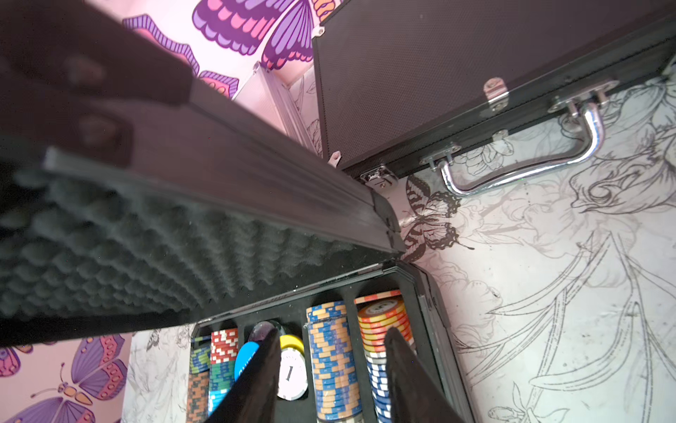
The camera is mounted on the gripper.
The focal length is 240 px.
How far do the arm's fingertips sit from the shiny metal handle at (590, 116)?
=> 21.5 cm.
